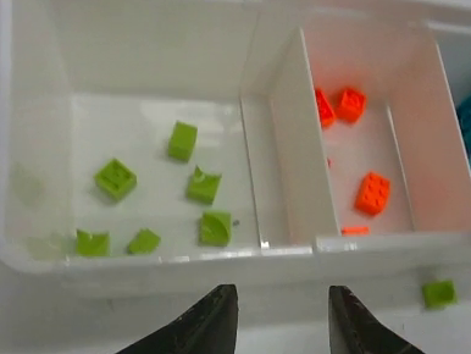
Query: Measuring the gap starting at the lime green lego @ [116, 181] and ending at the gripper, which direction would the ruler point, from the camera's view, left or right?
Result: right
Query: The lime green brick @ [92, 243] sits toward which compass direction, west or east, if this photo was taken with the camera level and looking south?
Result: east
